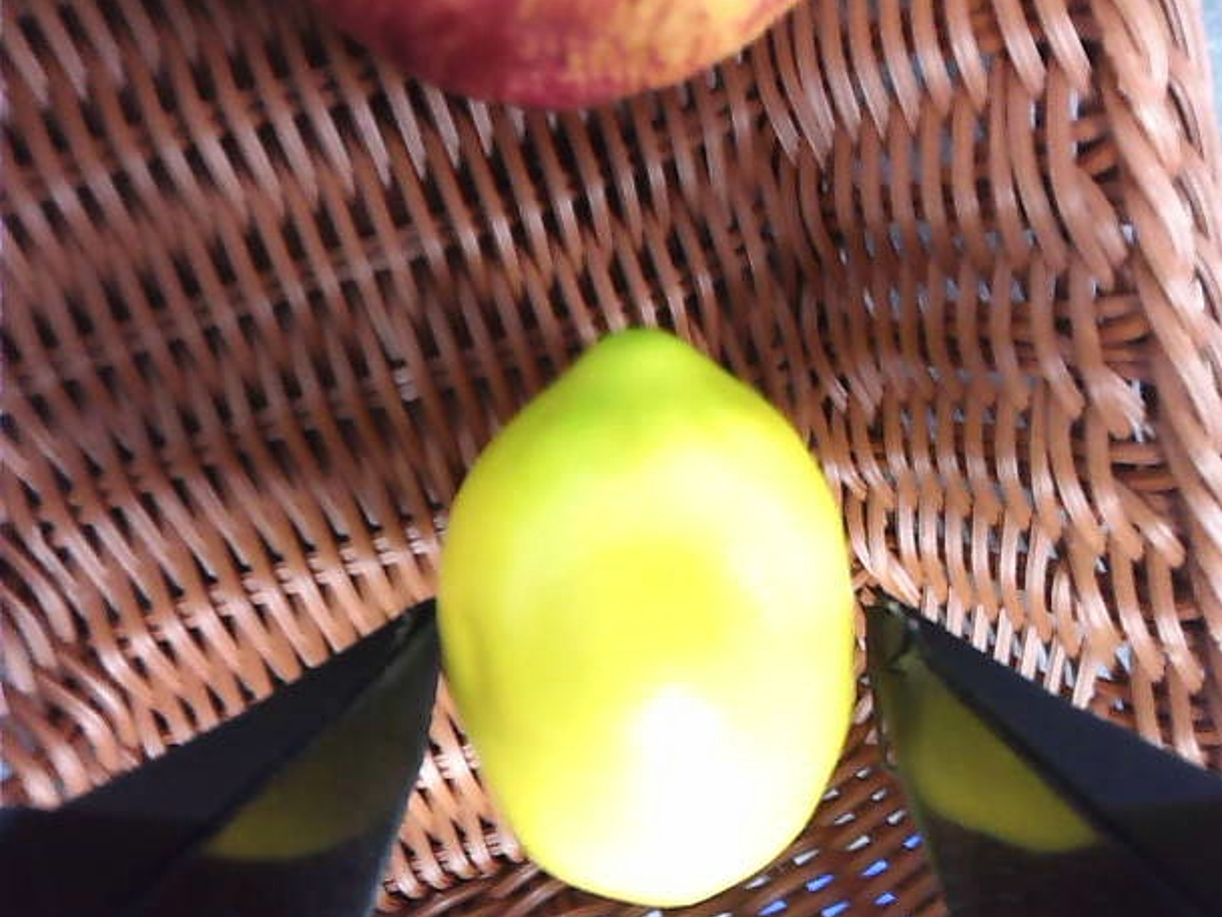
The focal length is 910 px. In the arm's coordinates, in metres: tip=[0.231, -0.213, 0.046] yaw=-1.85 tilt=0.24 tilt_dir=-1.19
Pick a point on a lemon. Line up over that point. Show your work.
Lemon: at (647, 625)
Spot straight below the gripper: (656, 626)
Error right in the picture ≈ -0.006 m
Error up in the picture ≈ 0.012 m
Picture right, in the arm's axes = (cos(yaw), sin(yaw)) = (cos(-1.85), sin(-1.85)) = (-0.276, -0.961)
Picture up, in the arm's axes = (-sin(yaw), cos(yaw)) = (0.961, -0.276)
Move = error right · picture right + error up · picture up = -0.006 · (-0.276, -0.961) + 0.012 · (0.961, -0.276) = (0.013, 0.002) m
New position = tip + move = (0.231, -0.213) + (0.013, 0.002) = (0.244, -0.211) m
Length of the move = √(0.013² + 0.002²) = 0.013 m
Lined up before the move (within 0.02 m)? 0.013 < 0.02, so yes
